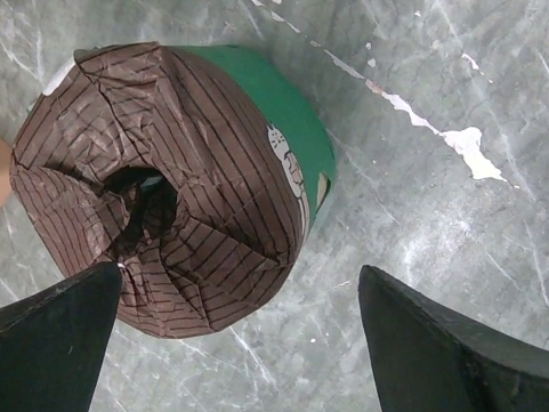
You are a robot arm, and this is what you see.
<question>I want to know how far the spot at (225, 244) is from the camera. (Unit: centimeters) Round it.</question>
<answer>I'd say 15 cm.</answer>
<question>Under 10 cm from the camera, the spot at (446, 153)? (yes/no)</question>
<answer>No</answer>
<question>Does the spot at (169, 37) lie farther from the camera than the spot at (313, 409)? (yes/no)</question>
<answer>No</answer>
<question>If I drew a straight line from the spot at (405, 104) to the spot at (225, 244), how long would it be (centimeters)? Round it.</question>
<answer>Roughly 14 cm.</answer>
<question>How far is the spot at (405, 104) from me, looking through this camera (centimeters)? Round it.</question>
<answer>Roughly 24 cm from the viewpoint.</answer>
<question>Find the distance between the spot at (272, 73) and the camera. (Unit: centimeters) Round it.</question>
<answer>That's 22 cm.</answer>
